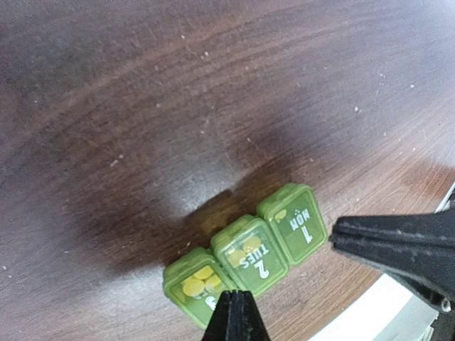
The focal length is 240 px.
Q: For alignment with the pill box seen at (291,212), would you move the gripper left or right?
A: right
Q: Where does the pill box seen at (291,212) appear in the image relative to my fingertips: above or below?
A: above
